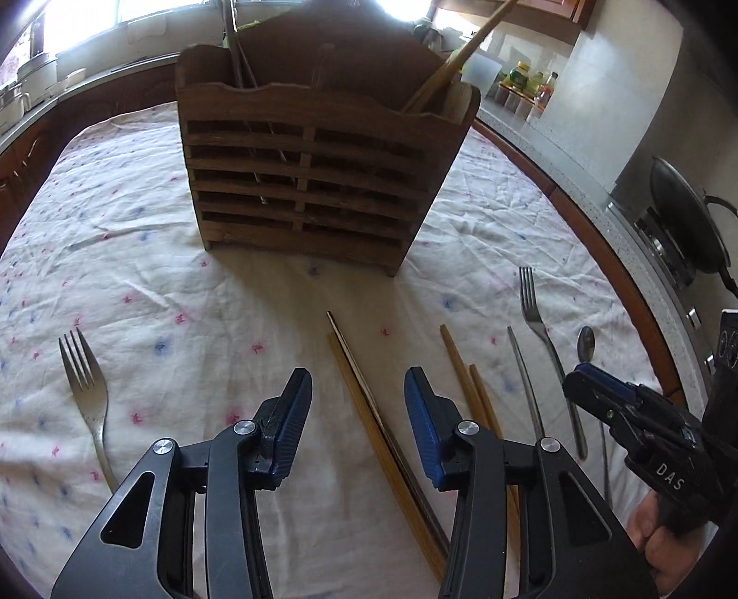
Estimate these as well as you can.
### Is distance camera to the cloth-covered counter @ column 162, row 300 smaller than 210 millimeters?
Yes

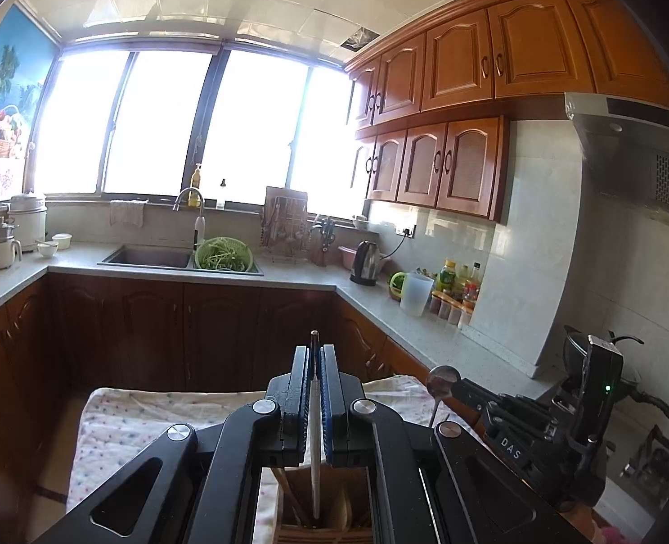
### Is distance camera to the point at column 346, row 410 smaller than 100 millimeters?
Yes

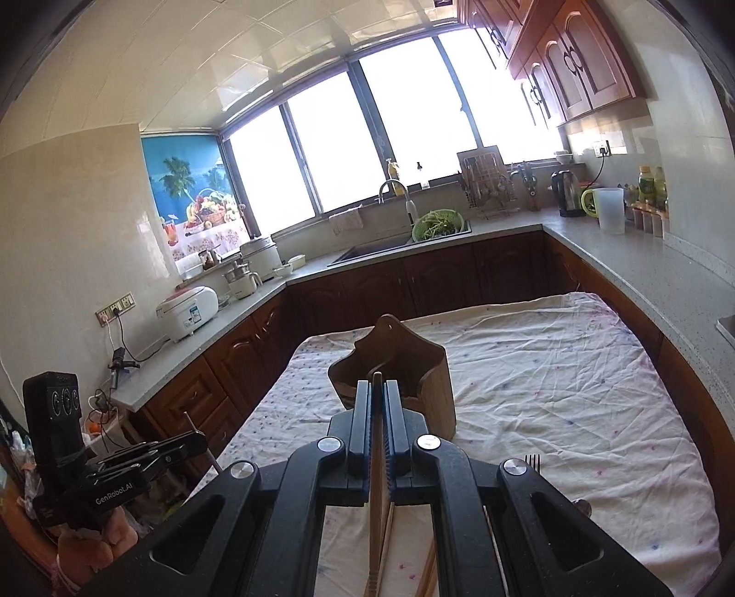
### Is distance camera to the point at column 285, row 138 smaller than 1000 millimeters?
No

